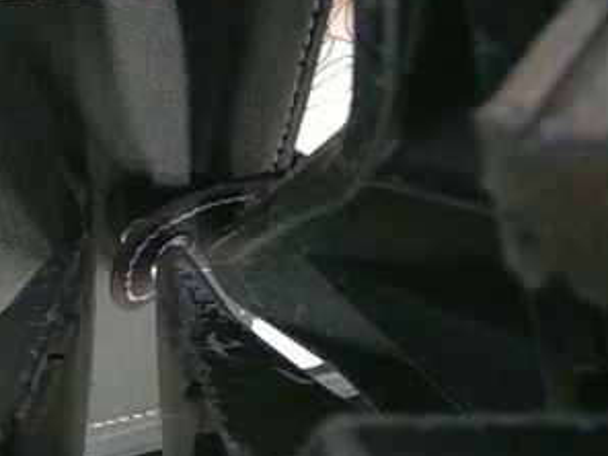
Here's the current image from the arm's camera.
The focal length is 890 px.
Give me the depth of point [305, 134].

0.166 m

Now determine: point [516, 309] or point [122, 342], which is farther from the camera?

Point [122, 342]

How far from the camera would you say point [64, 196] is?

0.137 m

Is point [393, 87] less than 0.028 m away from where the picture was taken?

No

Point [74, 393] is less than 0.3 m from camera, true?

Yes

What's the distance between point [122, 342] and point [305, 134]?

0.054 m

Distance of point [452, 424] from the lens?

0.037 m

